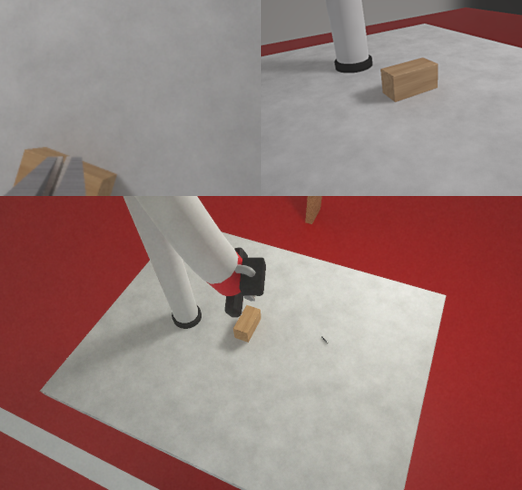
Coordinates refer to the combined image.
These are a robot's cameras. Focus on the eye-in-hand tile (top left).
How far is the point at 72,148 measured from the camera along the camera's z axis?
17.38 inches

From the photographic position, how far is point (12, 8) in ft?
1.564

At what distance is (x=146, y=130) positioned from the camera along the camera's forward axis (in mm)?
420

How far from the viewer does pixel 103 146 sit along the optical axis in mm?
432

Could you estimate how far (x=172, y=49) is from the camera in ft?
1.372
